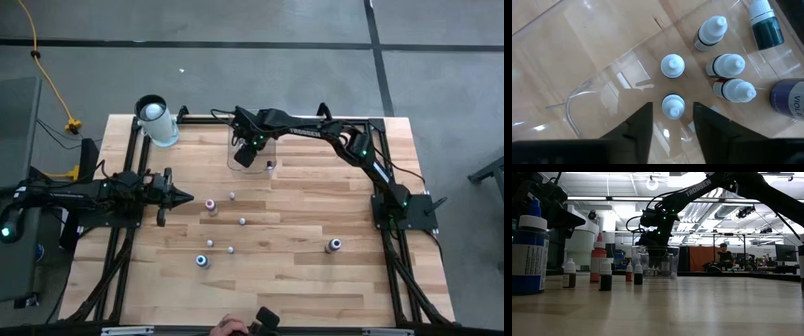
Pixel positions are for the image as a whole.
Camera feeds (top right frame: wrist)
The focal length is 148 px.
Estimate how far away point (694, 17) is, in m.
0.144
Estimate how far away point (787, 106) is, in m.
0.117
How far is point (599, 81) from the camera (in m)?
0.151
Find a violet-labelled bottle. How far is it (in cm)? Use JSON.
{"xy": [788, 98], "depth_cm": 11.7}
